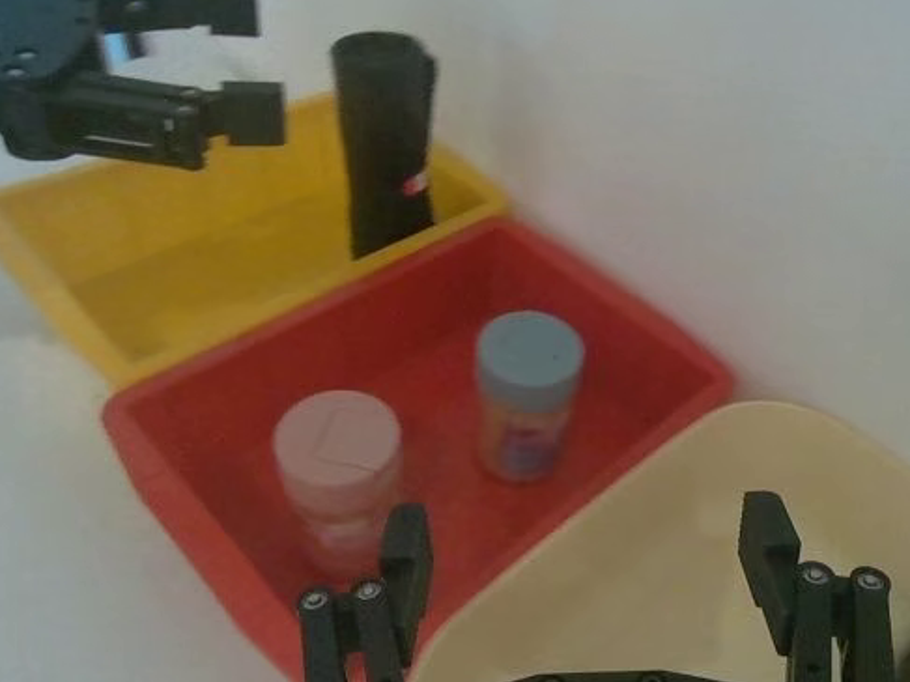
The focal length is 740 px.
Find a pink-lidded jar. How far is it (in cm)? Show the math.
Pixel: (339, 438)
Endpoints: (283, 484), (397, 484)
Apparent size = 397 − 283 = 114 px
True size ≈ 4.4 cm
Depth = focal length × true size / apparent size = 740 × 4.4 / 114 = 28.6 cm
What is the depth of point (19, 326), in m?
0.41
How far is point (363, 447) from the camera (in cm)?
29.1
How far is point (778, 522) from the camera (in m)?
0.17
